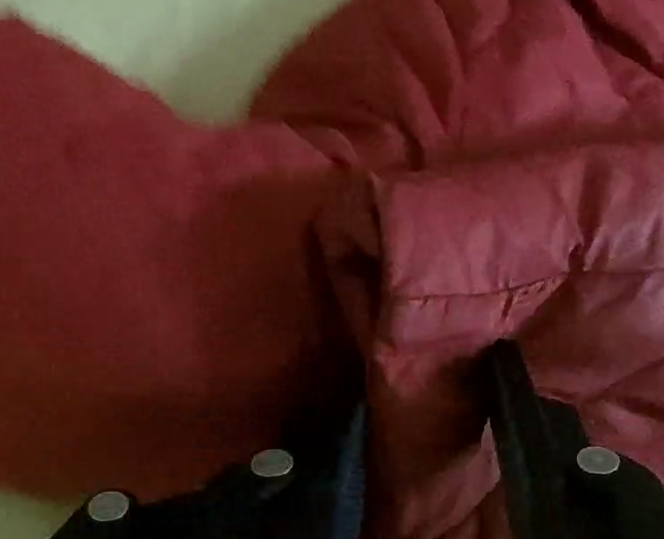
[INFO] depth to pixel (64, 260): 14.8 centimeters
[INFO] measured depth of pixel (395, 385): 11.3 centimeters
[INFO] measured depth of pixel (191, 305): 15.0 centimeters
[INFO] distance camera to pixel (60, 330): 14.6 centimeters
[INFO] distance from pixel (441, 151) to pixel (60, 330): 13.0 centimeters
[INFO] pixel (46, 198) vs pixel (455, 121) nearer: Pixel (46, 198)
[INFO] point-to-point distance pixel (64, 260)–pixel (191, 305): 3.9 centimeters
